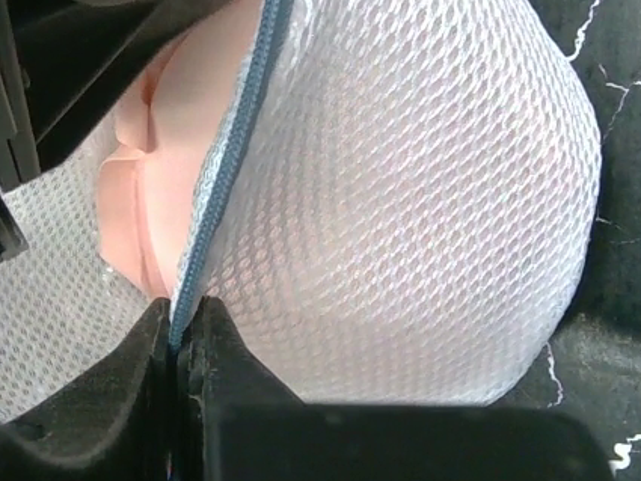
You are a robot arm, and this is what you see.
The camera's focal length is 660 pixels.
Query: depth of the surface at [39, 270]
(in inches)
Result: 7.9 in, roughly.
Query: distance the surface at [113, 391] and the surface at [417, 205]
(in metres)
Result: Estimated: 0.087 m.
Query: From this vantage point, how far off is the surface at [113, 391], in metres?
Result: Estimated at 0.084 m.
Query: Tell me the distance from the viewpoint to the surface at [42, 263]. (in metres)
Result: The depth is 0.202 m.
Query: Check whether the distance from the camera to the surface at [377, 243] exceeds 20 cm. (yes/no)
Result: no
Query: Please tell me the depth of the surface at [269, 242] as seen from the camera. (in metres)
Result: 0.133 m.
